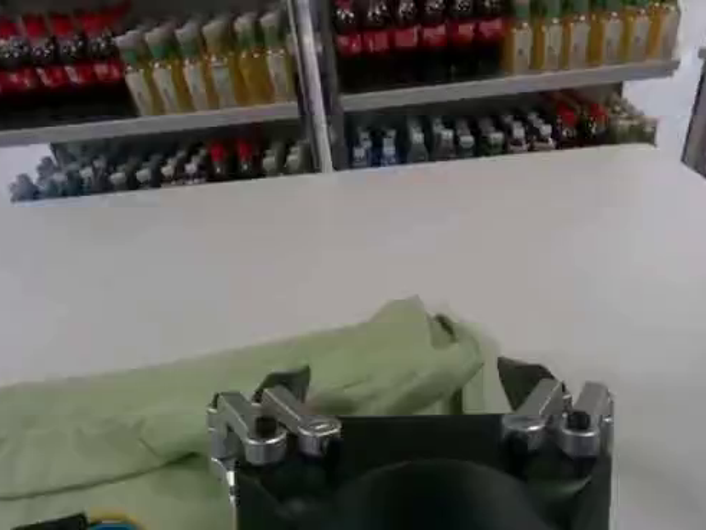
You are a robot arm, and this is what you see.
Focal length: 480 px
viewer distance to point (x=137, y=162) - 1504 mm
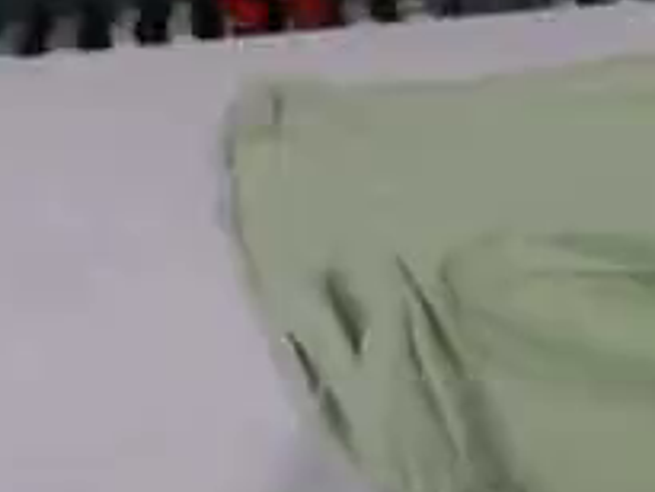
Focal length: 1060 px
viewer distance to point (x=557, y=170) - 398 mm
